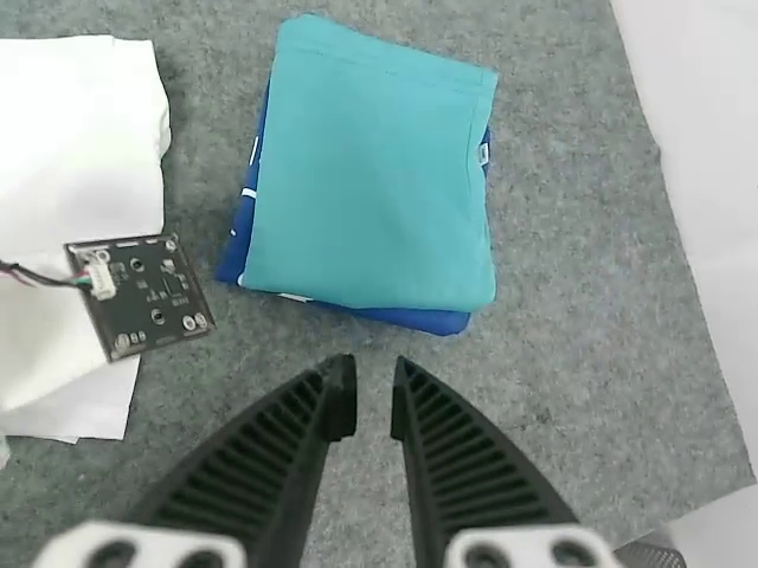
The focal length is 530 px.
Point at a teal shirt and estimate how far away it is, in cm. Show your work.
Location: (373, 178)
Edge pixels: (254, 145), (486, 204)
Size in pixels = √((486 - 254)² + (204 - 145)²) = 239 px
Actual size ≈ 14.3 cm
Distance = focal length × actual size / size in pixels = 530 × 14.3 / 239 = 31.7 cm
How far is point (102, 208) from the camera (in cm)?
28.8
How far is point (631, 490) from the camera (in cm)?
39.3
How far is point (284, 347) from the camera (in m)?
0.31
